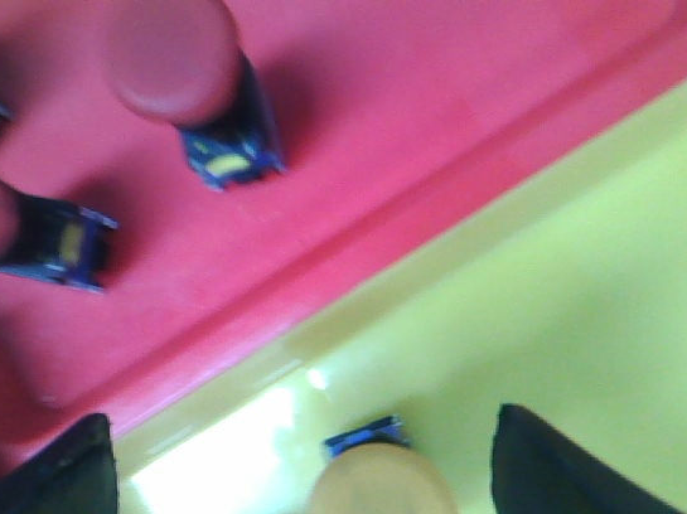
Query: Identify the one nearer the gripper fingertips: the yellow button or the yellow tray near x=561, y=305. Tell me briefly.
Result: The closer one is the yellow button.
